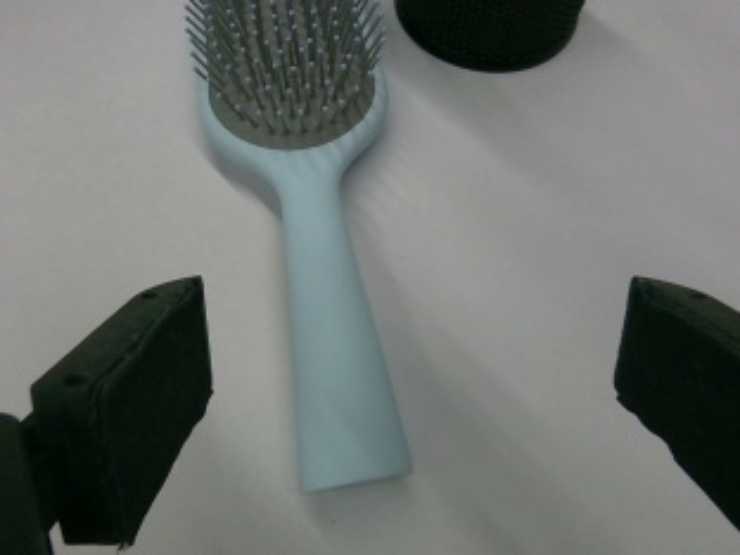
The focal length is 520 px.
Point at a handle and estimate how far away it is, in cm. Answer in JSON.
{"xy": [352, 439], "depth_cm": 14.2}
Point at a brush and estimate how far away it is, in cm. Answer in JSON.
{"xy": [285, 39], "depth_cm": 17.2}
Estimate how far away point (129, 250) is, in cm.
18.1
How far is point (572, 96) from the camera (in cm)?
21.6
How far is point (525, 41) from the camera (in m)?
0.21
